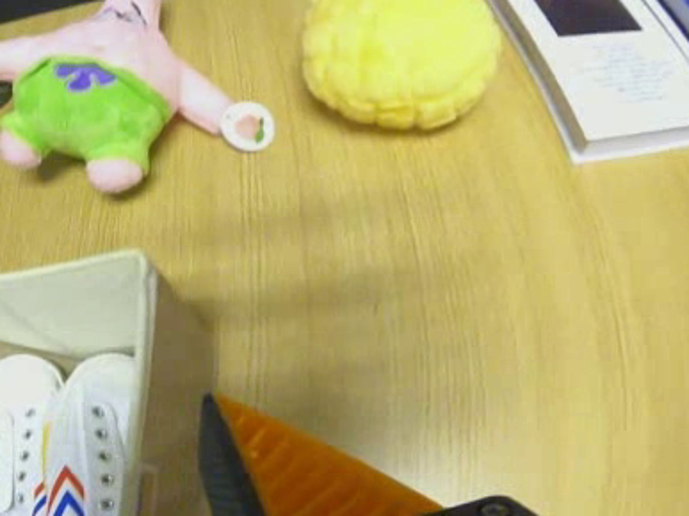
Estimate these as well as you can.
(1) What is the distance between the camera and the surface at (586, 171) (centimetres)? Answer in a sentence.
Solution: The estimated depth of the surface at (586, 171) from the camera is 50.4 cm.
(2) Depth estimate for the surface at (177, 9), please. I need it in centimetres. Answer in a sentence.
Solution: In this image, the depth of the surface at (177, 9) is roughly 60.6 cm.
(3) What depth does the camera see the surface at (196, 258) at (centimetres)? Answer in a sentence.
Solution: The surface at (196, 258) is at a depth of 48.4 cm.
